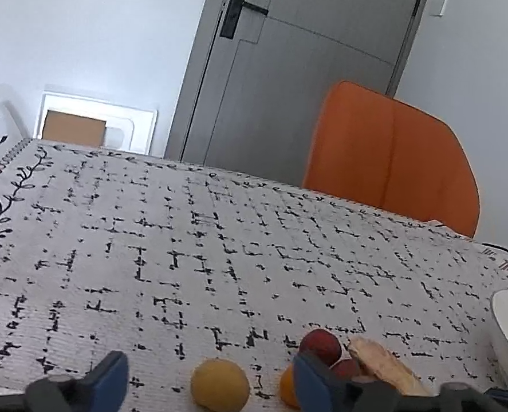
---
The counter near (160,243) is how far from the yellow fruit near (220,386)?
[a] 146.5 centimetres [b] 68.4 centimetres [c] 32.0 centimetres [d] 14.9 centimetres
d
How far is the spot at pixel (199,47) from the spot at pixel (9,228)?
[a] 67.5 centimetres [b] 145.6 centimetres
b
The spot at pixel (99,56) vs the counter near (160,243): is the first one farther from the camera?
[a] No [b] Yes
b
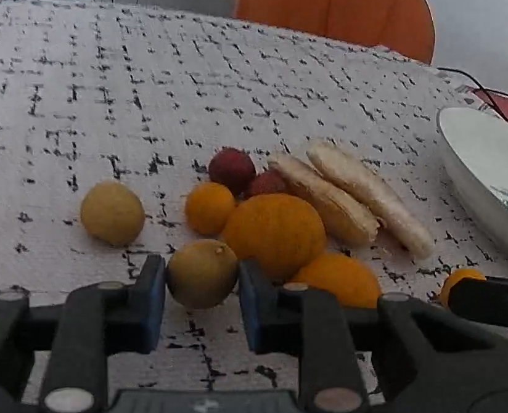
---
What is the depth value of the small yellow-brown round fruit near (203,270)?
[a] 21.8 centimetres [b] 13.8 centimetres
b
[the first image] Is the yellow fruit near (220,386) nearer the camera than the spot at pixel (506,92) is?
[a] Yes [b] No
a
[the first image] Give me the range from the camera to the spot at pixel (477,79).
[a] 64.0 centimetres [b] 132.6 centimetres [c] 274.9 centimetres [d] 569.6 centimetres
b
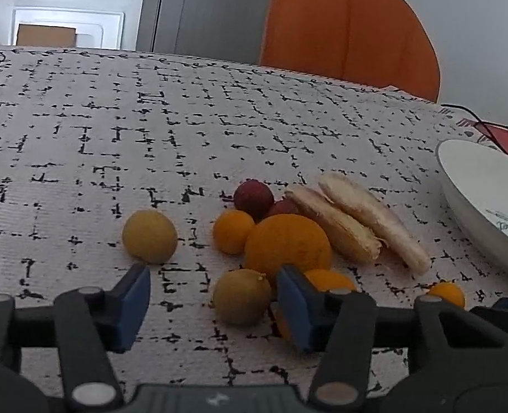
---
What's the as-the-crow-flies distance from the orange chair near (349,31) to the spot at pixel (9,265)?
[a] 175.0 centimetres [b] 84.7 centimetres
b
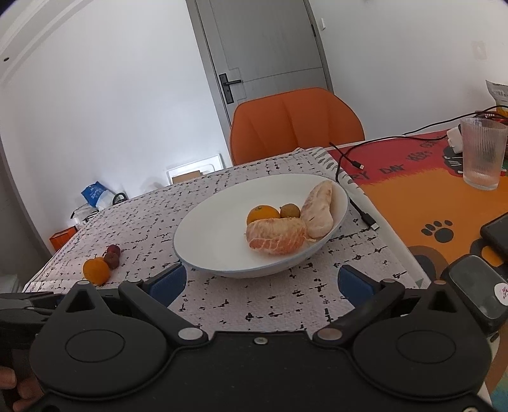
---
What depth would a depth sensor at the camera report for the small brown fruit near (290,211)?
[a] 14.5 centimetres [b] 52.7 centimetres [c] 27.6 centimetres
c
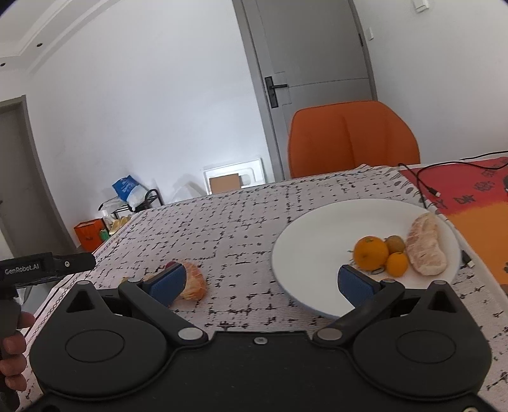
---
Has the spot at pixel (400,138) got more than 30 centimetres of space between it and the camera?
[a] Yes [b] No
a
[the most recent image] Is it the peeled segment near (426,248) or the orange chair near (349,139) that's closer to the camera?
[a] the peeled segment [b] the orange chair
a
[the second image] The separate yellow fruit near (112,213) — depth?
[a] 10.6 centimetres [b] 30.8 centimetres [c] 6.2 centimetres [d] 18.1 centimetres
d
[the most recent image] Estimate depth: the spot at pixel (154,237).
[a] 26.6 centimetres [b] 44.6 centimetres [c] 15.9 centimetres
b
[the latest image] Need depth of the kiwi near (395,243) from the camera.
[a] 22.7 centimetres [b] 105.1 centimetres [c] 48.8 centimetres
a
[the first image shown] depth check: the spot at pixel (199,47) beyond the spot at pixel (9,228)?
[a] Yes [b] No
a
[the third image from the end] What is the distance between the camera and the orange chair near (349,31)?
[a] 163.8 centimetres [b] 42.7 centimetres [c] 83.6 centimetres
c
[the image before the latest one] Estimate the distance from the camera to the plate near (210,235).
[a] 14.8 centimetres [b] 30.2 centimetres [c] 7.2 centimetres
b
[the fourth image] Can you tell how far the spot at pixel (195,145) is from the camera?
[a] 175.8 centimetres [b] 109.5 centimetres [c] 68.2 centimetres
a
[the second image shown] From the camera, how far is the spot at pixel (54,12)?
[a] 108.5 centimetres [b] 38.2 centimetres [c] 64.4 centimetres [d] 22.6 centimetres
b
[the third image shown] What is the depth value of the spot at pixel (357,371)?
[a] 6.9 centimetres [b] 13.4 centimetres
a
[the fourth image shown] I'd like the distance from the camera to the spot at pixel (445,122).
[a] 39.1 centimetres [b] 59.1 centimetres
b
